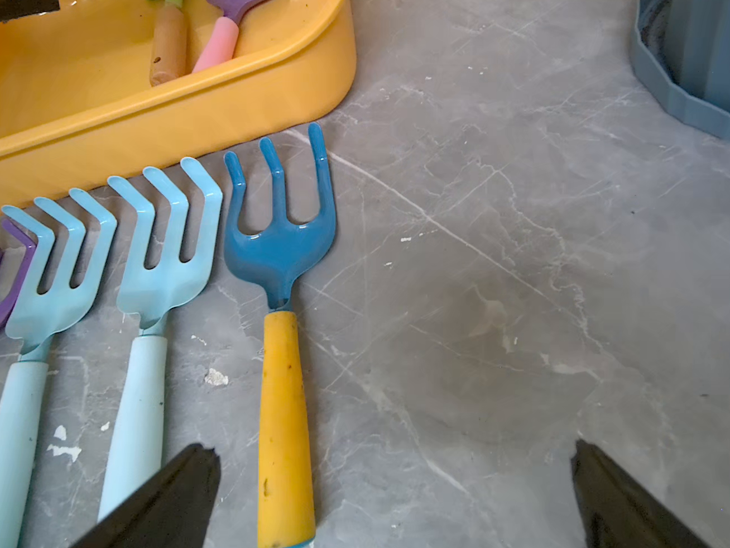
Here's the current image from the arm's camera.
Compared with the jaws, is the orange storage box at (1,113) on the left or the right? Answer: Left.
How far does the hand need to go straight ahead to be even with the orange storage box? No need to be exact. Answer: ~285 mm.
Gripper-frame vertical error to the orange storage box? No need to be exact. Answer: Up by 39 mm.
